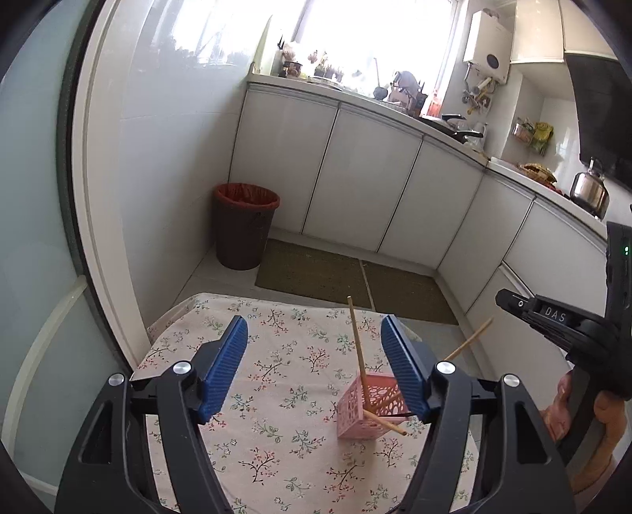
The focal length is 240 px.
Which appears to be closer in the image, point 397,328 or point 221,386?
point 221,386

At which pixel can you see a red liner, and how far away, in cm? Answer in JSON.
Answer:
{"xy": [247, 195], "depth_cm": 100.7}

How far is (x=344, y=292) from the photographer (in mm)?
1051

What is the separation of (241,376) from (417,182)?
1.07 metres

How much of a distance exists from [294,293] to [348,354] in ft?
1.77

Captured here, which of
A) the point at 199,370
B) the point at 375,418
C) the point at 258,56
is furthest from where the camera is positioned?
the point at 258,56

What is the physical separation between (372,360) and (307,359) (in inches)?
5.23

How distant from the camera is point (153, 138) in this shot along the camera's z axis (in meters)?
0.39

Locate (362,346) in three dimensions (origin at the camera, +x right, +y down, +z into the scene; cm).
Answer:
(9.4, 17.9, 46.9)

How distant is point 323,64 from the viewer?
3.950ft

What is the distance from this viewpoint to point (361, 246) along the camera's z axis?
4.104 feet

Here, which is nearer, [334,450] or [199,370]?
[199,370]

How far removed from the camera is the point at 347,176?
3.420 feet

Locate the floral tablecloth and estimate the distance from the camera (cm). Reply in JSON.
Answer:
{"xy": [277, 348], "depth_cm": 41.6}

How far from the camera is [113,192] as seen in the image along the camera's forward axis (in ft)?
0.66

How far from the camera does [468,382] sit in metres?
0.07

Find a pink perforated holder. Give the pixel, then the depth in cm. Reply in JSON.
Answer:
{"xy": [351, 414], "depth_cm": 28.3}

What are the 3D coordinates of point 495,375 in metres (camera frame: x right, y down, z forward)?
(0.724, 0.469, 0.703)

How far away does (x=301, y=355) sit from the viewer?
41.8cm

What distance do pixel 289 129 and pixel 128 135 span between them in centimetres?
74.1
